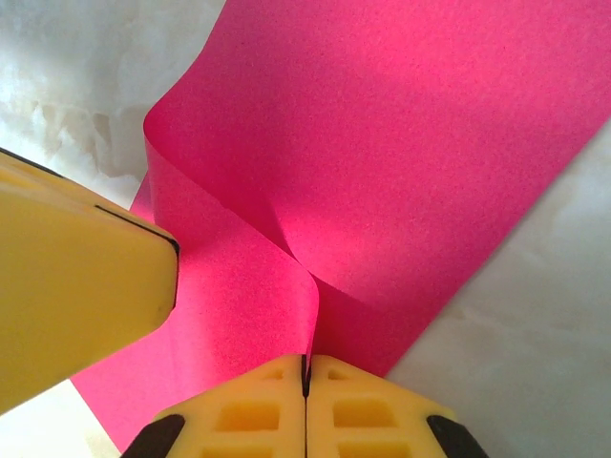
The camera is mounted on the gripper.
**Question:** How much more distant from the viewpoint is the point at (223, 372) than the point at (392, 385)? Tell me briefly.
**Answer:** Close to 3.4 centimeters.

**Question:** How much more distant from the viewpoint is the point at (94, 18) than the point at (474, 67)? Tell me briefly.
**Answer:** Close to 5.9 centimeters.

**Question:** What depth would a depth sensor at the camera report for the point at (452, 192)? Tell me briefly.
**Answer:** Around 7.7 centimeters.

**Question:** Checking: how far is the point at (571, 203) from my camera right now? Tell me briefly.
**Answer:** About 6.8 centimeters from the camera.

**Question:** Estimate how far the point at (223, 372) lies from the point at (94, 18) in the physical scene. Tell me briefly.
**Answer:** It comes to 13.1 centimeters.

